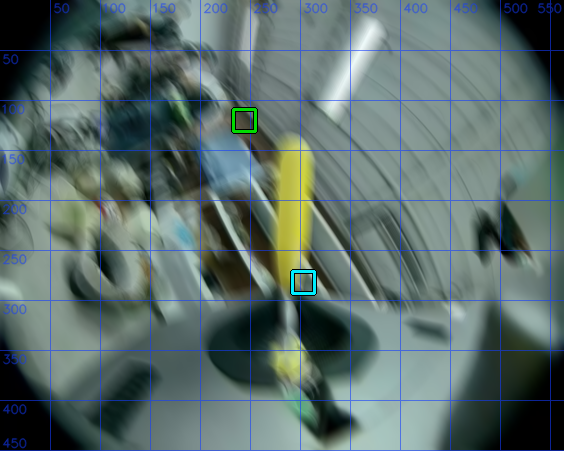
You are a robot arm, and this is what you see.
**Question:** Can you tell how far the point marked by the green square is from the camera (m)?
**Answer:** 2.74 m

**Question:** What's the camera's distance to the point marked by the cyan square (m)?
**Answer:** 1.50 m

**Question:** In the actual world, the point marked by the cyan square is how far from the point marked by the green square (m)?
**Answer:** 3.69 m

